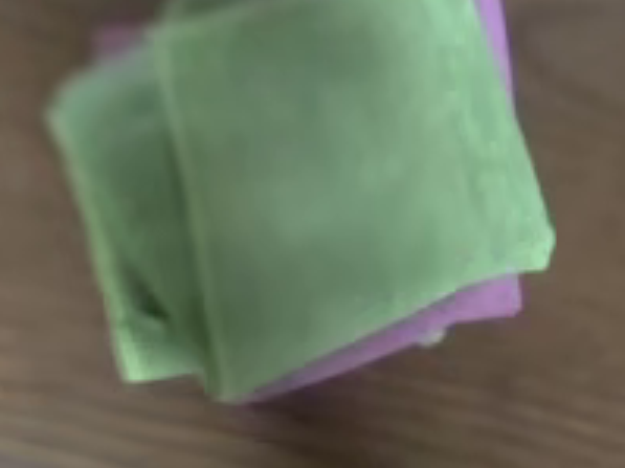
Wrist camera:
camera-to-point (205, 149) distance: 329 millimetres
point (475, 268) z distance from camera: 357 millimetres
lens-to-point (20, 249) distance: 420 millimetres
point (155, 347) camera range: 346 millimetres
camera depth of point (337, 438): 433 millimetres
